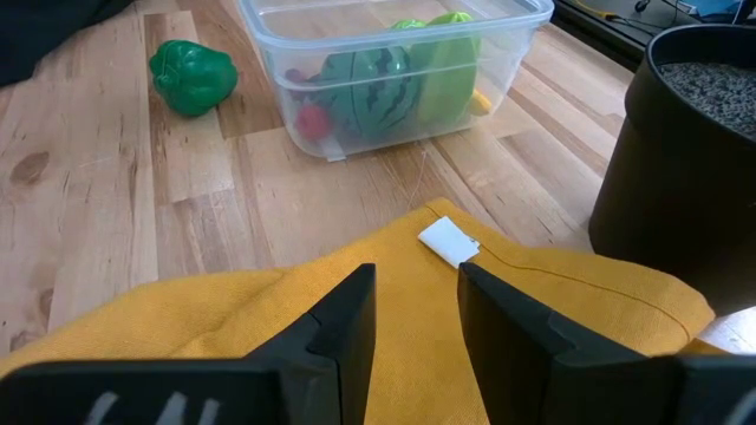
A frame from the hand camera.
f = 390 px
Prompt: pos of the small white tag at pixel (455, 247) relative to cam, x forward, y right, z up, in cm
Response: [18.7, 3.5, -1.5]

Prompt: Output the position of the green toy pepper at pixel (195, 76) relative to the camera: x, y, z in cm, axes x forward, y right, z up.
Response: [24.7, -12.0, 8.9]

